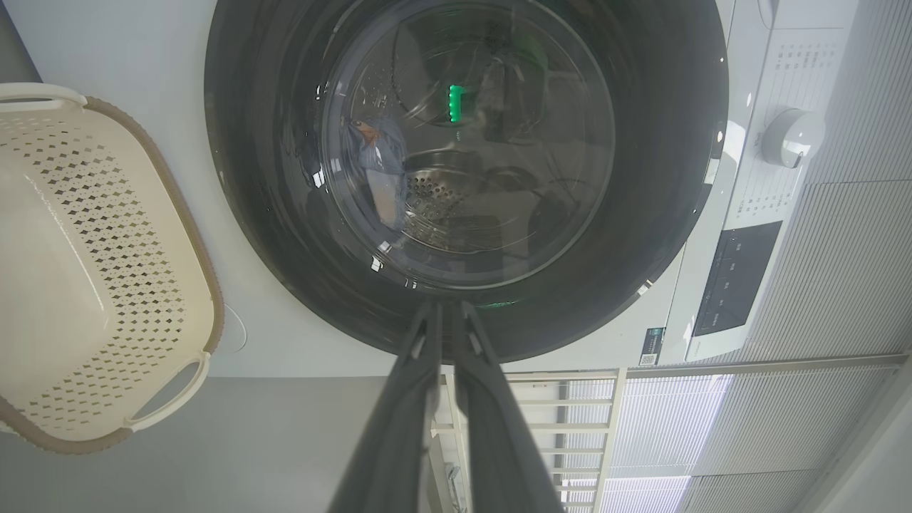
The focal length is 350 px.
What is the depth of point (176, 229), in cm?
37.0
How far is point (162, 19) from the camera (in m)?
0.286
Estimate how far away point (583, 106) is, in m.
0.323
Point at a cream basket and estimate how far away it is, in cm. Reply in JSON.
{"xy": [112, 314], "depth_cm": 38.9}
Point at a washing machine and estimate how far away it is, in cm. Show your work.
Pixel: (590, 162)
Opposite edges: (222, 187), (798, 187)
Size in pixels = 798 − 222 = 576 px
True size ≈ 56.5 cm
Distance from the camera = focal length × true size ÷ size in pixels = 350 × 56.5 ÷ 576 = 34.3 cm
